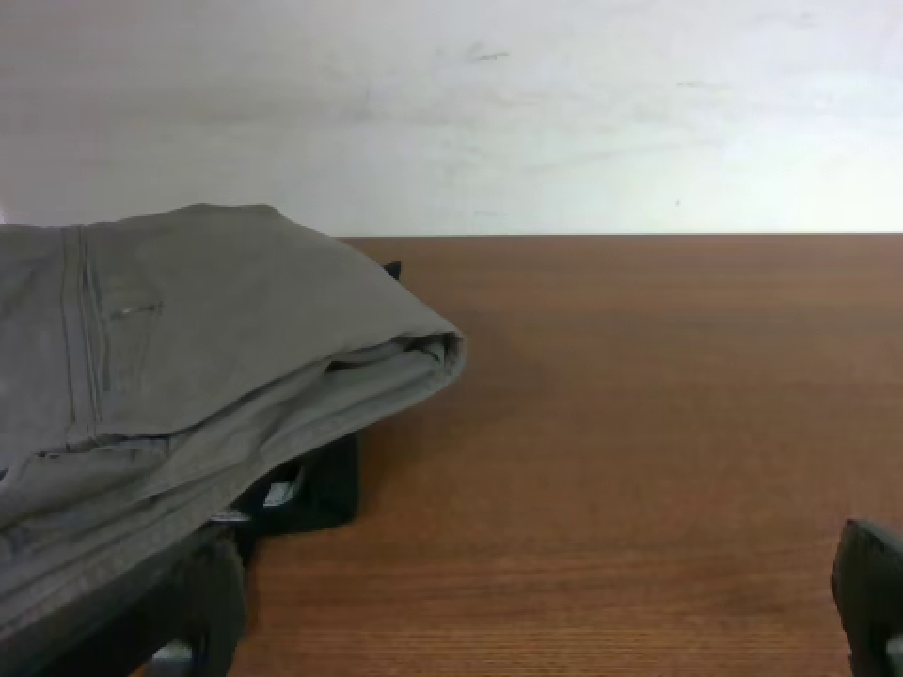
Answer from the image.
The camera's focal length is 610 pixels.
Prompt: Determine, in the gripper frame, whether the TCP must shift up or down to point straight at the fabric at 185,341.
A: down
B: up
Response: A

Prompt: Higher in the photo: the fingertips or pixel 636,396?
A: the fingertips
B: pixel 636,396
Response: B

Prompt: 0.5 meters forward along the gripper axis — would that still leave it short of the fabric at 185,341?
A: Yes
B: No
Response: B

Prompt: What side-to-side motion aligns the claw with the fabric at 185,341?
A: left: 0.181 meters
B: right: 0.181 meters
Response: A

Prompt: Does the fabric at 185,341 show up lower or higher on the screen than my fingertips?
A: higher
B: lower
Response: A

